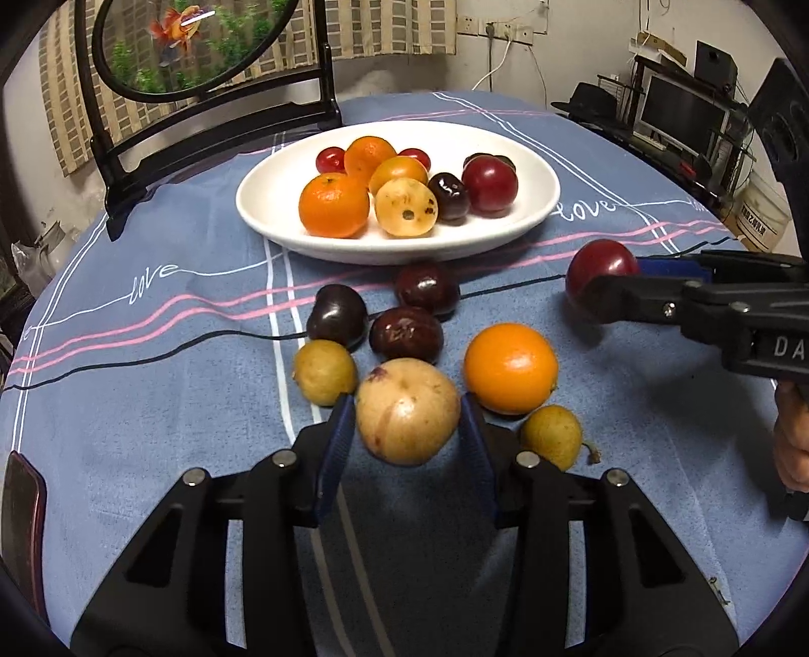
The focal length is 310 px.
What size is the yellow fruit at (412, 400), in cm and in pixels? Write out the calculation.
Physical span ≈ 3.9 cm
Edge pixels: (371, 452), (438, 370)
Span in the image = √((438 - 371)² + (452 - 370)²) = 106 px
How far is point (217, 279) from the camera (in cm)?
18.6
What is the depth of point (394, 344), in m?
0.127
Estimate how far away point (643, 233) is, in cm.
20.4
